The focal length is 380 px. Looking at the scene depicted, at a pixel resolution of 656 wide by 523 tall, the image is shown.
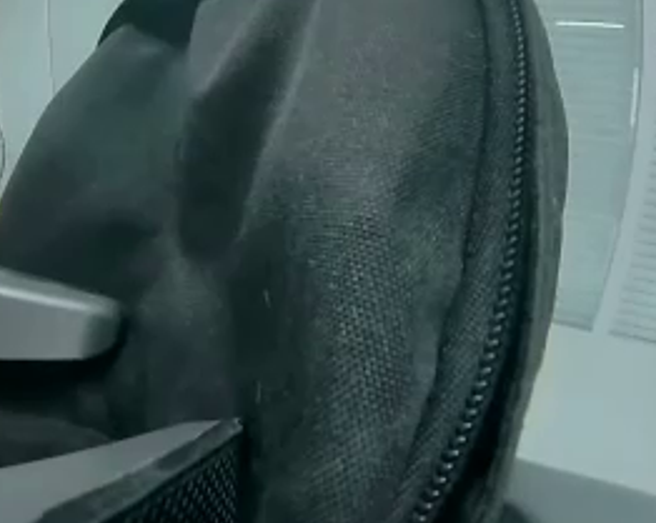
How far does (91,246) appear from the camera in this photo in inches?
5.23

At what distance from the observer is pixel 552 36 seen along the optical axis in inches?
20.44

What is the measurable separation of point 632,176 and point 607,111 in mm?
112

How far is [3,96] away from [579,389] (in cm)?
311.8

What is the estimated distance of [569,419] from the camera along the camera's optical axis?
458mm

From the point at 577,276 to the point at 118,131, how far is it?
72.8 centimetres

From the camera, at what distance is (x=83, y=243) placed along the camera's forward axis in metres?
0.133

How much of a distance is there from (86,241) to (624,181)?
71.9 cm

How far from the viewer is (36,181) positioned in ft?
0.437

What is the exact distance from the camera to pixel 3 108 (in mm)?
1883

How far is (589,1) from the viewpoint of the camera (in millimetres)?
469

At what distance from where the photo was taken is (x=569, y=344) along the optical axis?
61.3 cm

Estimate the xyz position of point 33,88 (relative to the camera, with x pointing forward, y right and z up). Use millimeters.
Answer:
(1535, -1549, 909)

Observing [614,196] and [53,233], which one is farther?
[614,196]

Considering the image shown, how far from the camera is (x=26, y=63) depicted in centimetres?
152.7

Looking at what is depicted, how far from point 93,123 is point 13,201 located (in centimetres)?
5.2

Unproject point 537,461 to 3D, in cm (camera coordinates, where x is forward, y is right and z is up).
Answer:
(40.2, 25.0, -23.8)

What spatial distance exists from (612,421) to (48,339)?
61.4 centimetres

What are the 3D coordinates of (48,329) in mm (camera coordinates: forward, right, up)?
(98, -85, -22)
